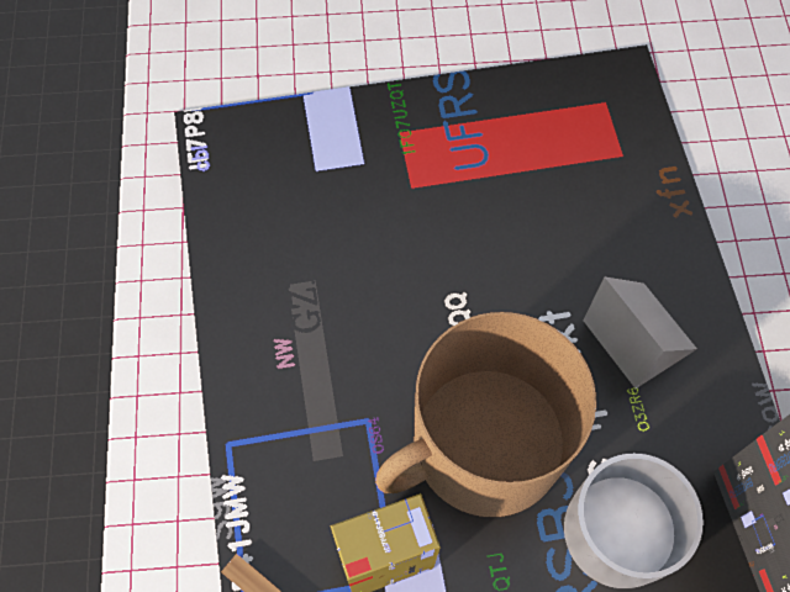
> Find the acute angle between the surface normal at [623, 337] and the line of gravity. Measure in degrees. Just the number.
90
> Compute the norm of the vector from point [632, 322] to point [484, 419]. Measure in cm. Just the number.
10.2
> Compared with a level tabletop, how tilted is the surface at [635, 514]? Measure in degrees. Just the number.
0
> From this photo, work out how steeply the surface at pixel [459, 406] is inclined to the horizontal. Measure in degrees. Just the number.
0
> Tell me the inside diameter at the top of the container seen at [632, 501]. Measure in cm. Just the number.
5.8
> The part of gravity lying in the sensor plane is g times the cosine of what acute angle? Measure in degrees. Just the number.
66
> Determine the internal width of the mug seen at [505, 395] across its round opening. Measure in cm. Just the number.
8.7
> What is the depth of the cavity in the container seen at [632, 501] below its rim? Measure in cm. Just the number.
4.1
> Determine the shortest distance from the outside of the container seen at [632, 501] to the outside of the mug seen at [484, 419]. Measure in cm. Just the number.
1.2
